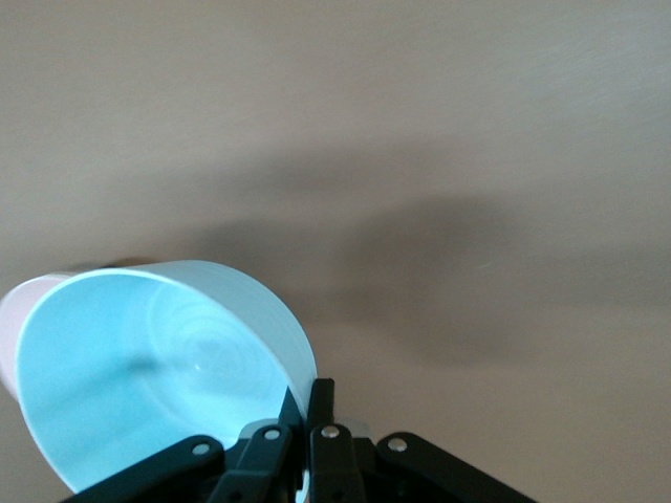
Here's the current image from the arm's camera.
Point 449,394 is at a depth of 0.300 meters.
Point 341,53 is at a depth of 0.251 meters.
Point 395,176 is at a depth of 0.265 meters.
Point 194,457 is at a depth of 0.105 meters.
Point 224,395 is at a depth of 0.188 meters.
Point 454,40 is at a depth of 0.234 meters.
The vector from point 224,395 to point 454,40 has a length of 0.229 meters.
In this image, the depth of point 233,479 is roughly 0.091 meters.
